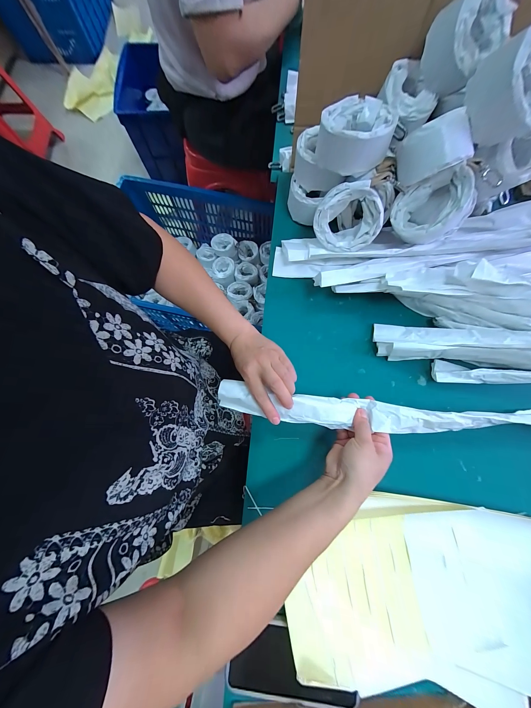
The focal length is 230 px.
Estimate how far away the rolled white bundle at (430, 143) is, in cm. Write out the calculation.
Edge pixels: (396, 165), (470, 130)
Real size ≈ 10.8 cm
Apparent size = sqrt((470 - 396)^2 + (165 - 130)^2) = 82 px
Depth = focal length * real size / apparent size = 230 * 10.8 / 82 = 30.3 cm
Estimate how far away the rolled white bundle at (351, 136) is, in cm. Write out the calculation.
Edge pixels: (318, 133), (393, 133)
Real size ≈ 10.4 cm
Apparent size = 393 - 318 = 75 px
Depth = focal length * real size / apparent size = 230 * 10.4 / 75 = 31.9 cm
